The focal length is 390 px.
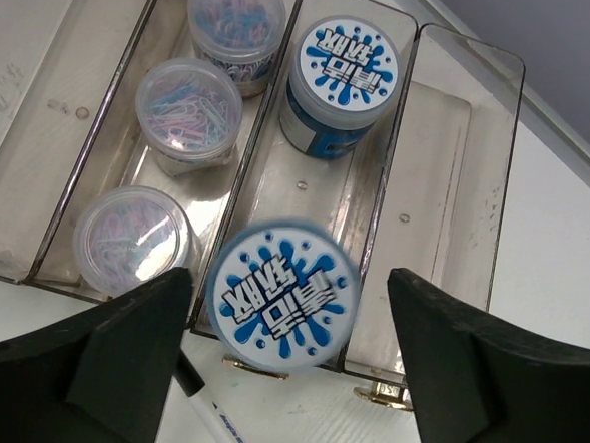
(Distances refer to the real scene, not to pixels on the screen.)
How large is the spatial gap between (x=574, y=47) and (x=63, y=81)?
38.8cm

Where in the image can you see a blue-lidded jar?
[281,298]

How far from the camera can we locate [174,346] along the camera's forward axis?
0.14 metres

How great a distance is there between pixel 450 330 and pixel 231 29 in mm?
219

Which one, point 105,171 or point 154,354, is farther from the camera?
point 105,171

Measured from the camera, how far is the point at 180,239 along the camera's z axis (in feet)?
0.67

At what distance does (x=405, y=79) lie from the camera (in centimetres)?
24.2

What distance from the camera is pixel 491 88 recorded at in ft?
1.03

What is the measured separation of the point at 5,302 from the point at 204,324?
0.13 meters

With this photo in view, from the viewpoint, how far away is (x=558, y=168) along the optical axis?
0.32m

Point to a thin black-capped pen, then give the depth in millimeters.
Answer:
(215,422), 240 millimeters

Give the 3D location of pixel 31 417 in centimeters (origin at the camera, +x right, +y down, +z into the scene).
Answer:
(-4.5, 3.3, 6.6)

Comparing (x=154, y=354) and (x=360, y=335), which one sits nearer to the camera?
(x=154, y=354)

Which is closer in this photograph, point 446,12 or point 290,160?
point 290,160

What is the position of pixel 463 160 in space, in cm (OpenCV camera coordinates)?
(13.2, -4.8, 30.5)

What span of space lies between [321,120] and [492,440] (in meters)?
0.19

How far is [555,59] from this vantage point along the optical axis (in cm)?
32.9

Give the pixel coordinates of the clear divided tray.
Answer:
[473,117]

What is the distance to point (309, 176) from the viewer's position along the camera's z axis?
28.3cm

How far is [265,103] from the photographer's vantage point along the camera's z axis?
0.741 ft
